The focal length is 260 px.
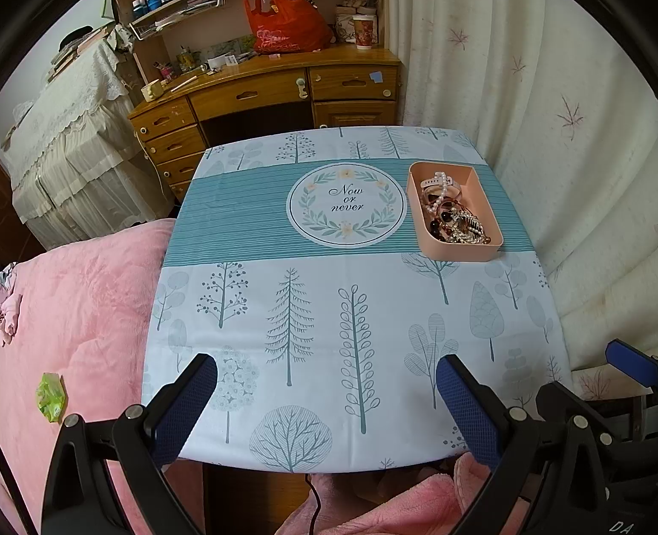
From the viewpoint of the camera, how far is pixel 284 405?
0.282 m

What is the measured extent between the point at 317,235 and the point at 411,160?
0.886 ft

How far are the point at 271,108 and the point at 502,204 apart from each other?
923 mm

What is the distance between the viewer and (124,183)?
0.990m

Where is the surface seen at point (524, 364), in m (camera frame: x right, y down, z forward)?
(0.278, 0.131, 0.276)

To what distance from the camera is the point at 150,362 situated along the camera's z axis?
0.315 metres

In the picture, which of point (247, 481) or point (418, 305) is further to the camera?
point (247, 481)

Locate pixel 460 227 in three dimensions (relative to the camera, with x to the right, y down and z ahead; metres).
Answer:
(0.206, -0.066, 0.374)

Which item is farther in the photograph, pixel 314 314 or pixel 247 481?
pixel 247 481

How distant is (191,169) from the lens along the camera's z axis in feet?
3.690

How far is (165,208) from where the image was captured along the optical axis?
125.5 cm

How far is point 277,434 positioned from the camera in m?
0.264

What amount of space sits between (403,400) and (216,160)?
1.983ft

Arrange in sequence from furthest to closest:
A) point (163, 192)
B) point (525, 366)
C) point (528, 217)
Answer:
point (163, 192), point (528, 217), point (525, 366)

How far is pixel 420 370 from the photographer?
0.961ft

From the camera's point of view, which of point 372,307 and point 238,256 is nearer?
point 372,307

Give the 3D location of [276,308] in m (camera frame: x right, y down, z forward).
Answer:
(-0.072, 0.056, 0.349)

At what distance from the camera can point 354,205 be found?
433 millimetres

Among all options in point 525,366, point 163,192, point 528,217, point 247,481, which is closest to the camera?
point 525,366

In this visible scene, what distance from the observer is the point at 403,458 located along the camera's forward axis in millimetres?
239

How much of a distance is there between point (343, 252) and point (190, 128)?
1.033 meters

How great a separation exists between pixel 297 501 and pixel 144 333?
0.789 metres

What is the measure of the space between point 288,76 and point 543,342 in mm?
1084
